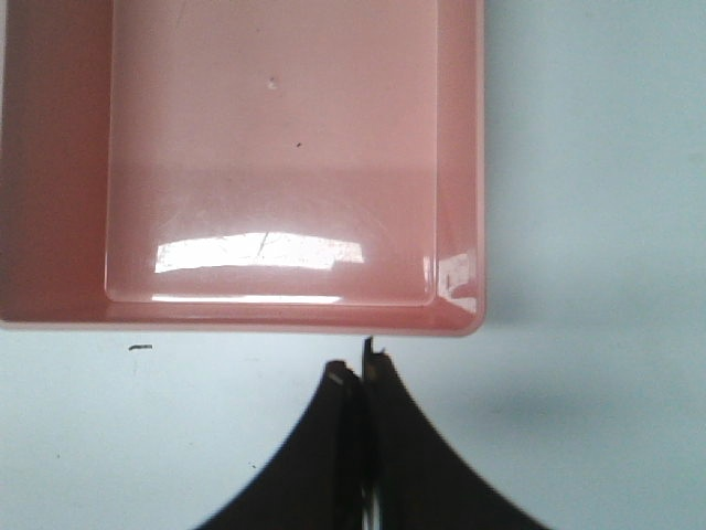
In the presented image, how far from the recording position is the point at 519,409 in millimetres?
356

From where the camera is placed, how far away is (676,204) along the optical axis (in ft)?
1.192

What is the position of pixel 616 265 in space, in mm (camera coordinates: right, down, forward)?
(176, 9, 361)

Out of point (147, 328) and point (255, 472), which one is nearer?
point (147, 328)

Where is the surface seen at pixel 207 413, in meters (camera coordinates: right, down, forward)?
(-0.093, 0.106, 0.360)

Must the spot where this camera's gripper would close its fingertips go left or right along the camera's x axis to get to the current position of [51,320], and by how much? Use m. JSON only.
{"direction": "left", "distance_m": 0.149}

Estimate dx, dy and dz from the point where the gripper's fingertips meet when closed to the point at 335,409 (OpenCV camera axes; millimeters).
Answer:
(-5, -6, -26)

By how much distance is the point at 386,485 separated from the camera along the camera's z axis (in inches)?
2.80

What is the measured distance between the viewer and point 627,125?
14.47 inches

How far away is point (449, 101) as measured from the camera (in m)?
0.327

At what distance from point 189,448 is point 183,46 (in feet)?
0.882

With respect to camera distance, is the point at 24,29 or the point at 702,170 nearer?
the point at 24,29

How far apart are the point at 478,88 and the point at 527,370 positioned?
0.190 m

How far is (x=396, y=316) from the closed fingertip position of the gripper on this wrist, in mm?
224

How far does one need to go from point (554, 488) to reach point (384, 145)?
249mm

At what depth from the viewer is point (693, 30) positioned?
0.370m

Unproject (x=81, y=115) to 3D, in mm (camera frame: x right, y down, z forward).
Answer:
(-163, -83, 333)

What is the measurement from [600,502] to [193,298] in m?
0.294

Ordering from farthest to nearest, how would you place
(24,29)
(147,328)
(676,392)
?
(676,392) > (24,29) > (147,328)

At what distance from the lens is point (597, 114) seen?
0.368 metres

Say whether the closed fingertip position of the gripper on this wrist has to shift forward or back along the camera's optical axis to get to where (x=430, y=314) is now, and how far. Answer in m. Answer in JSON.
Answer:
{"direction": "forward", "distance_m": 0.221}

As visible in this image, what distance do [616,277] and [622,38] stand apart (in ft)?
0.532

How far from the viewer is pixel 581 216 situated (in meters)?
0.364

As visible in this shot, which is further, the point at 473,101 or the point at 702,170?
the point at 702,170

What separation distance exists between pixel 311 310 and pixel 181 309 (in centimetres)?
8.3

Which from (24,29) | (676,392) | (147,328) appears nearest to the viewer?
(147,328)

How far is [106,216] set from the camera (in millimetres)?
362
